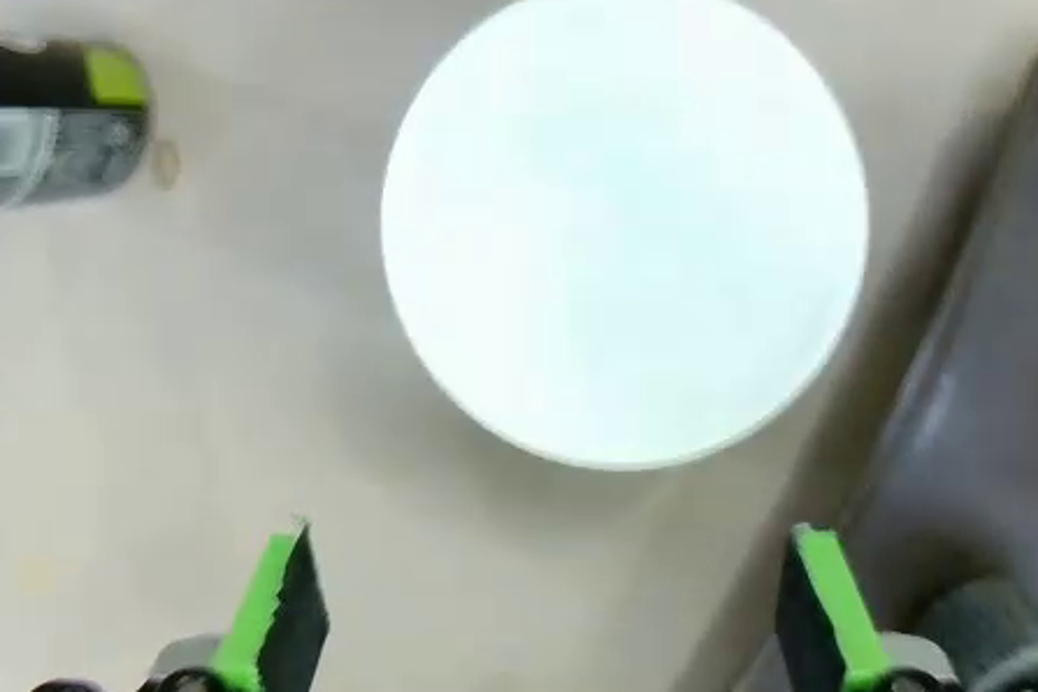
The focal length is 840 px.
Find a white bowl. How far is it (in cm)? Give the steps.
Position in the image: (625, 219)
Edge pixels: (381, 222), (867, 222)
Span in pixels = 867 - 381 = 486 px
True span ~ 11.5 cm
Depth = focal length * true span / span in pixels = 840 * 11.5 / 486 = 19.9 cm
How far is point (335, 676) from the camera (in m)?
0.278
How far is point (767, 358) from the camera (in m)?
0.196
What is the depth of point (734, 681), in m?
0.245
